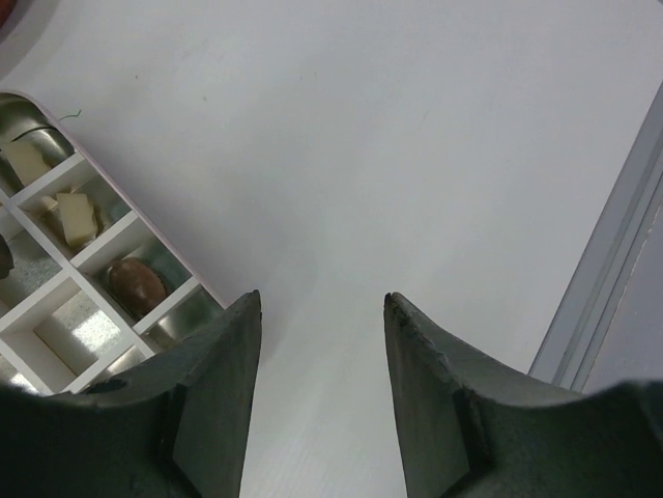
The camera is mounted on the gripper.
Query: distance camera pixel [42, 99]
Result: 10.7 inches
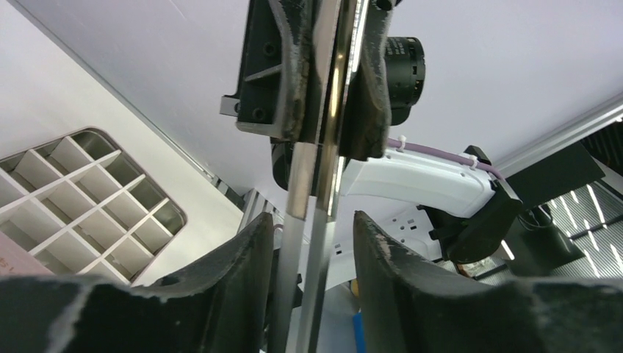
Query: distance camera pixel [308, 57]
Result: 3.8 inches
